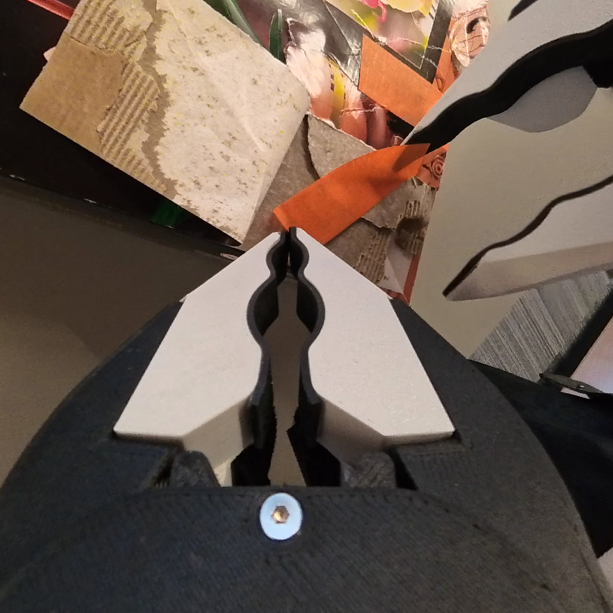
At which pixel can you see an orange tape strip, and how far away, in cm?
(345, 195), 15.8 cm

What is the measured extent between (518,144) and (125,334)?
0.34 metres

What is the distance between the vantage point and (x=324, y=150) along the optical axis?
0.15 m

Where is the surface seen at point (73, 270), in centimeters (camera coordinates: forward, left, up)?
(17.6, 12.0, 2.0)

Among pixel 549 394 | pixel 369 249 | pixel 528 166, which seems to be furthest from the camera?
pixel 549 394

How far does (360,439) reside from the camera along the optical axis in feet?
0.23

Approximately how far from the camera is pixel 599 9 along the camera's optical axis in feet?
0.35

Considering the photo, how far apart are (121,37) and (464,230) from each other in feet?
0.85

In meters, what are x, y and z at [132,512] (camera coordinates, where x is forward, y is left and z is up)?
(0.053, 0.025, -0.028)

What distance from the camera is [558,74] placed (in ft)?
0.43

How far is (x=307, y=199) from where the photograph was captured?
149 mm

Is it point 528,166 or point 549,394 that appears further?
point 549,394

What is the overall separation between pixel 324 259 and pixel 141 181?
7.1cm

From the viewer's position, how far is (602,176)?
13.94 inches

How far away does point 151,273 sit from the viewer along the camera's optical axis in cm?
19.2

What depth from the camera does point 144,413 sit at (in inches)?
2.75

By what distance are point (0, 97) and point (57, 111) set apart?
0.02 metres

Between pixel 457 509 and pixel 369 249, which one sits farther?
pixel 369 249
